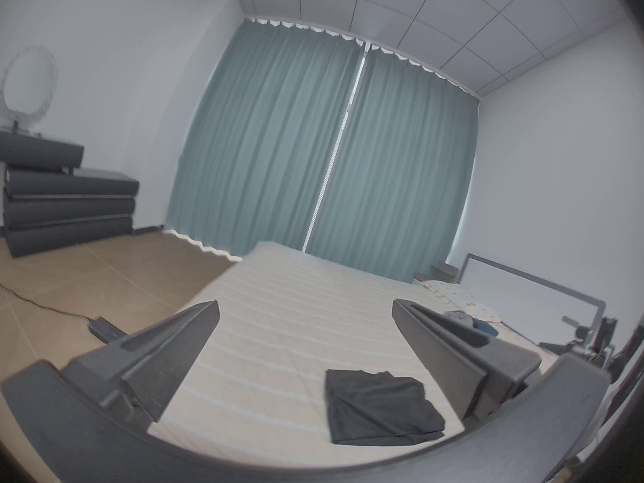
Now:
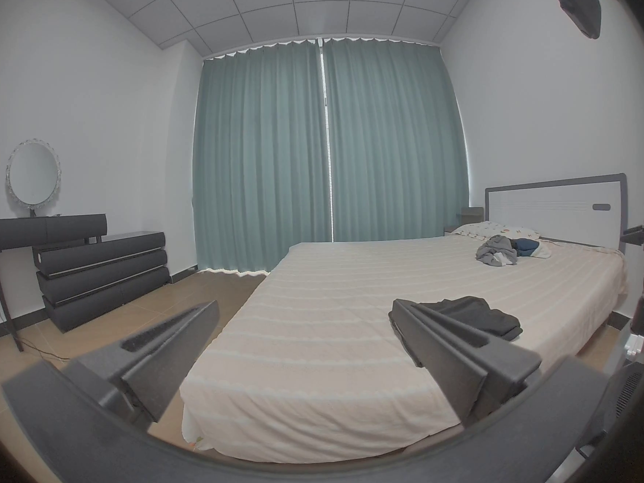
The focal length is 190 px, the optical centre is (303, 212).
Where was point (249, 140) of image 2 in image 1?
[258, 118]
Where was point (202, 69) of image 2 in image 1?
[239, 27]
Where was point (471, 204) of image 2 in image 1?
[448, 262]
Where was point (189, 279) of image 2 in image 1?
[151, 237]
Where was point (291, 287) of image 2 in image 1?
[240, 300]
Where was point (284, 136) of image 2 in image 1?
[294, 127]
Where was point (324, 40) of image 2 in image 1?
[372, 47]
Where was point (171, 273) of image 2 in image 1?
[135, 226]
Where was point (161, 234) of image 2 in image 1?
[136, 183]
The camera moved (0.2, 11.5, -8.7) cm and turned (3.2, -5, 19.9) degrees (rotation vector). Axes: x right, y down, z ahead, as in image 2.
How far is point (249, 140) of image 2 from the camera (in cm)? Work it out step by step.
Same point in image 1: (258, 118)
Lens distortion: too large to triangulate
Estimated depth ≈ 201.6 cm
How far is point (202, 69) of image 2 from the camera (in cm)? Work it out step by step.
Same point in image 1: (239, 27)
Lens distortion: too large to triangulate
Estimated depth ≈ 205.8 cm
